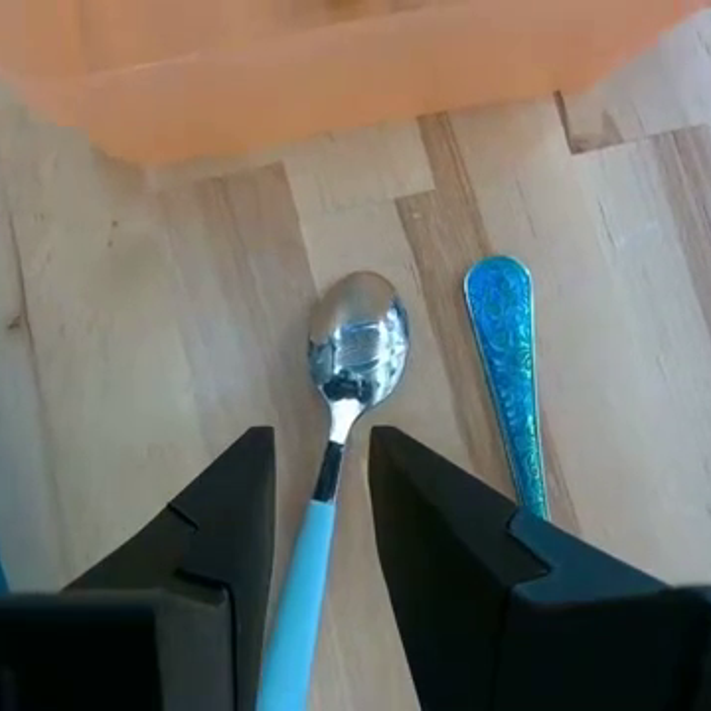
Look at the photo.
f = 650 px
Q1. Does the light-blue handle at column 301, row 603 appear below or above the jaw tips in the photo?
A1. Below

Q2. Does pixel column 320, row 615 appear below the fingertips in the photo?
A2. Yes

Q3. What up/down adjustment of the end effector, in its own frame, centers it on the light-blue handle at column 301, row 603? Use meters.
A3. down 0.08

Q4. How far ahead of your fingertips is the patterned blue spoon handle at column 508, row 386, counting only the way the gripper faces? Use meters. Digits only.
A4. 0.08

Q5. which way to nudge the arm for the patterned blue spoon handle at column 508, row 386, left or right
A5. right

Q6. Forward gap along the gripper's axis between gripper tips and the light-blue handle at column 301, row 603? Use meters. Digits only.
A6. 0.05

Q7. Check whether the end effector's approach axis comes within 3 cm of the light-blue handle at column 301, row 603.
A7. No

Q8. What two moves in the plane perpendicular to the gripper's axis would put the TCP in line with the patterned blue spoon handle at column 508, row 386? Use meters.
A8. right 0.06, down 0.02

